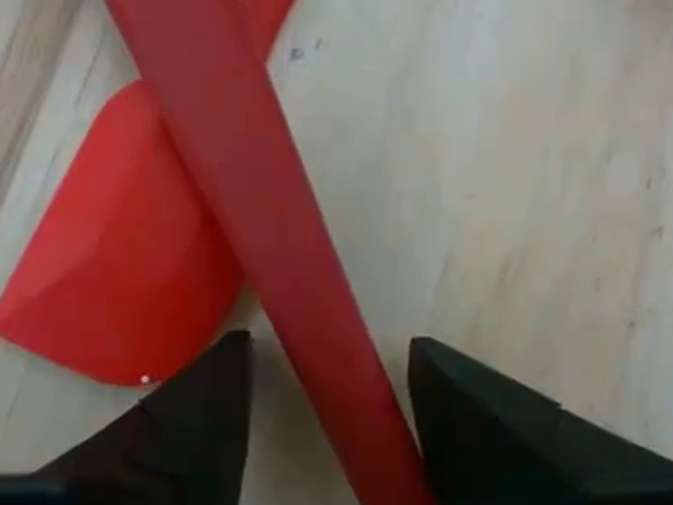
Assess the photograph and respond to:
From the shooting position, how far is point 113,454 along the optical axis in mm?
60

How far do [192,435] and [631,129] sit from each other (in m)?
0.117

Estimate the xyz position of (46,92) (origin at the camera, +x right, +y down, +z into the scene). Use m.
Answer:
(-0.061, -0.033, 0.113)

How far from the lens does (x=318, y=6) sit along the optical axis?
12.1 centimetres

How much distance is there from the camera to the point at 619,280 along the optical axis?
0.420 ft

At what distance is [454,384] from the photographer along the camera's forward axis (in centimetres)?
8.6

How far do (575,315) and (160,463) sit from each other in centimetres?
9.6

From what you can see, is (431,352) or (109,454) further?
(431,352)

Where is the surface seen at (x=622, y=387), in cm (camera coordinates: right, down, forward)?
(6.0, 2.8, 12.5)

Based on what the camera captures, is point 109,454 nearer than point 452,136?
Yes

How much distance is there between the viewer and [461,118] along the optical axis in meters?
0.127

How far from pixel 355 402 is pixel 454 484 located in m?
0.025

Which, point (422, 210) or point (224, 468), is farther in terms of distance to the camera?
point (422, 210)

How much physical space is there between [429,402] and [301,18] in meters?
0.081

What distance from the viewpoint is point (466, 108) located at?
12.7 centimetres

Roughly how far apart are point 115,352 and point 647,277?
0.366ft

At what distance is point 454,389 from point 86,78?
0.094m

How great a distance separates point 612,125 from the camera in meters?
0.132

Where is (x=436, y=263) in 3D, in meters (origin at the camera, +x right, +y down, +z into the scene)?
(0.021, 0.002, 0.125)

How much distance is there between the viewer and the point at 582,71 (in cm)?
13.2

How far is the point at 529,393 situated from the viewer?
82 mm
